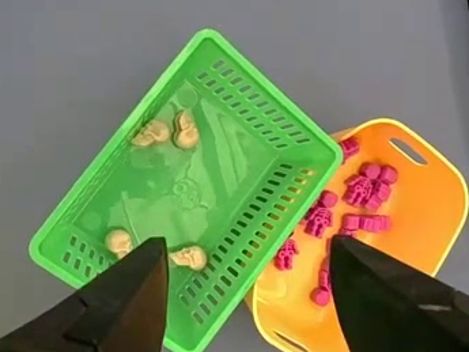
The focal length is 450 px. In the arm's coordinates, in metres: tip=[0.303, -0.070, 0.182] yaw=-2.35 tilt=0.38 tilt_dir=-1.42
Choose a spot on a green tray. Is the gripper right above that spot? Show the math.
Green tray: pixel (218, 196)
Spot straight below the gripper: (155, 201)
Error right in the image ≈ 0.042 m
Error up in the image ≈ 0.003 m
Image right, in the arm's axes = (cos(yaw), sin(yaw)) = (cos(-2.35), sin(-2.35)) = (-0.703, -0.711)
Image up, in the arm's axes = (-sin(yaw), cos(yaw)) = (0.711, -0.703)
Move = error right * image right + error up * image up = 0.042 * (-0.703, -0.711) + 0.003 * (0.711, -0.703) = (-0.027, -0.032) m
Goal = tip + move = (0.303, -0.070) + (-0.027, -0.032) = (0.276, -0.102) m
Distance to move = sqrt((-0.027)^2 + (-0.032)^2) = 0.042 m
Lined up (within 0.02 m)? 0.042 >= 0.02, so no
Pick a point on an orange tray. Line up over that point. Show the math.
Orange tray: pixel (423, 208)
Spot straight below the gripper: (155, 201)
Error right in the image ≈ 0.185 m
Error up in the image ≈ -0.005 m
Image right, in the arm's axes = (cos(yaw), sin(yaw)) = (cos(-2.35), sin(-2.35)) = (-0.703, -0.711)
Image up, in the arm's axes = (-sin(yaw), cos(yaw)) = (0.711, -0.703)
Move = error right * image right + error up * image up = 0.185 * (-0.703, -0.711) + (-0.005) * (0.711, -0.703) = (-0.134, -0.128) m
Goal = tip + move = (0.303, -0.070) + (-0.134, -0.128) = (0.169, -0.198) m
Distance to move = sqrt((-0.134)^2 + (-0.128)^2) = 0.185 m
Lined up before moving (within 0.02 m)? 0.185 >= 0.02, so no
